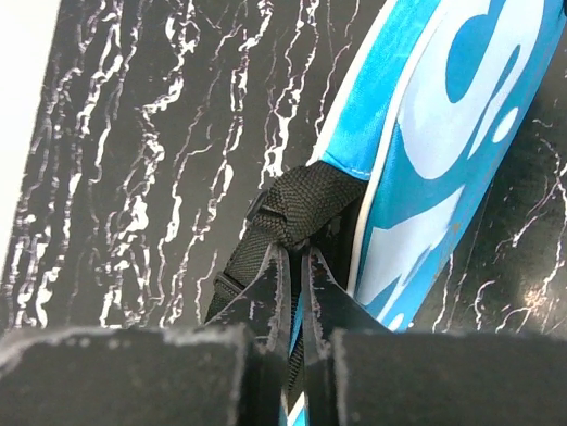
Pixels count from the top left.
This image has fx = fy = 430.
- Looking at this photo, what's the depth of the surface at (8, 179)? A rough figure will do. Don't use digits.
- six hundred twenty-three millimetres
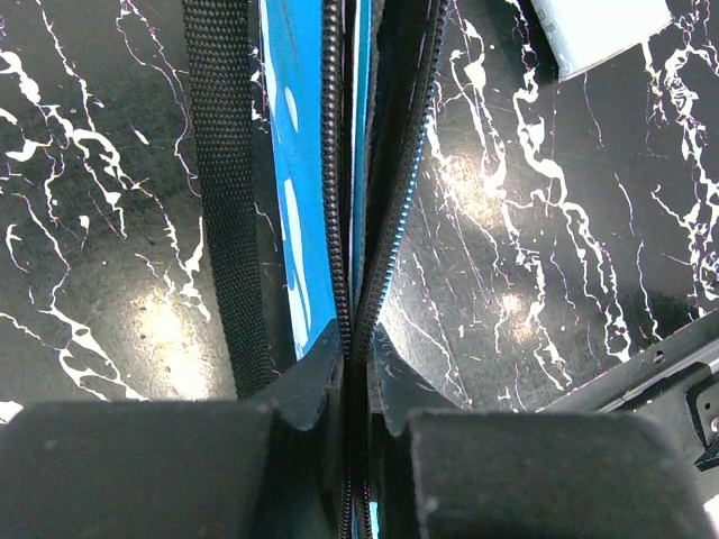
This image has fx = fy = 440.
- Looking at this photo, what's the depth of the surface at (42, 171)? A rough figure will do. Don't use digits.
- two hundred forty-six millimetres
